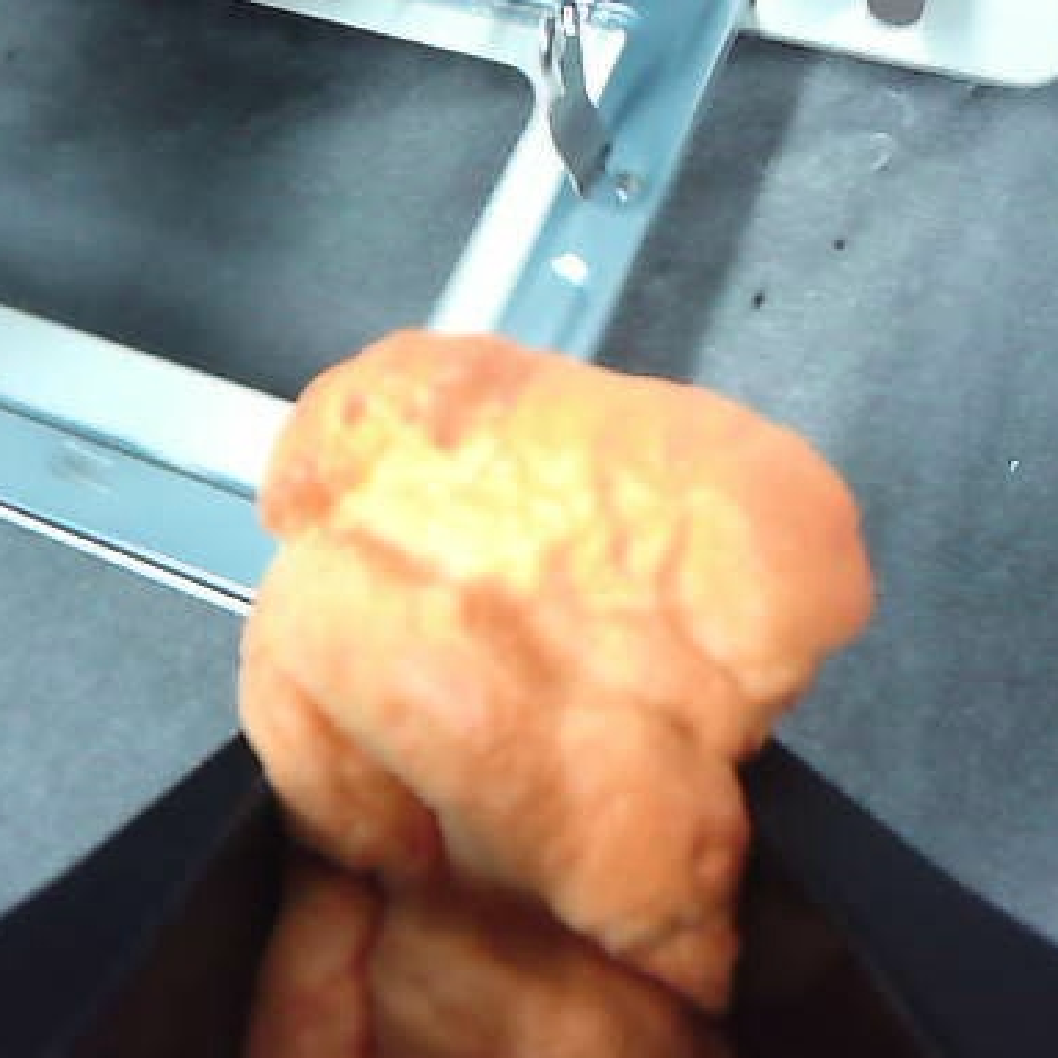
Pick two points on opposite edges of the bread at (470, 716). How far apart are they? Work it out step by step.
Real size ≈ 4.1 cm
Edge pixels: (241, 716), (777, 716)
Size in the image = 777 - 241 = 536 px
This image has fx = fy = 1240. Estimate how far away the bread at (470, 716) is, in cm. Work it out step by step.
Depth = focal length × real size / size in the image = 1240 × 4.1 / 536 = 9.5 cm
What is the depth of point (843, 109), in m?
0.293
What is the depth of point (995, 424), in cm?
26.0
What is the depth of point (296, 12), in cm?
33.0
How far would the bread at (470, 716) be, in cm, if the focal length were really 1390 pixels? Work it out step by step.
Depth = focal length × real size / size in the image = 1390 × 4.1 / 536 = 10.6 cm
